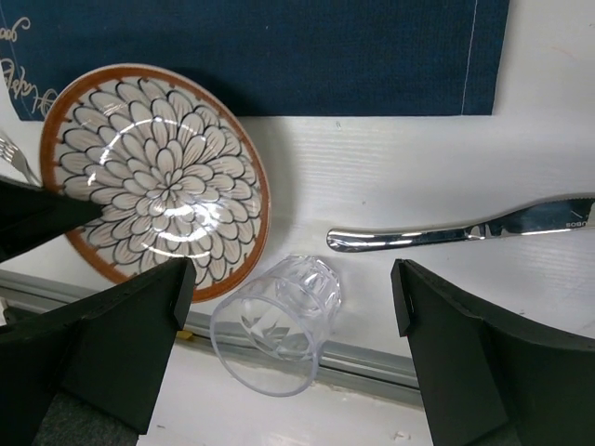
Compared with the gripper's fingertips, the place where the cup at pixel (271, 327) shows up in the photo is lower.
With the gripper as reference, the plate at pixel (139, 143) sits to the left.
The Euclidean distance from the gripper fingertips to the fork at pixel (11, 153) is 0.437 m.
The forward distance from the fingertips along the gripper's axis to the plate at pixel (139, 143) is 0.172 m.
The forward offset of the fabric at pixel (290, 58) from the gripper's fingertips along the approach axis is 0.178 m.
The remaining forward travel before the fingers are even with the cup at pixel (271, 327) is 0.055 m.
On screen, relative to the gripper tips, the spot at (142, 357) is lower.
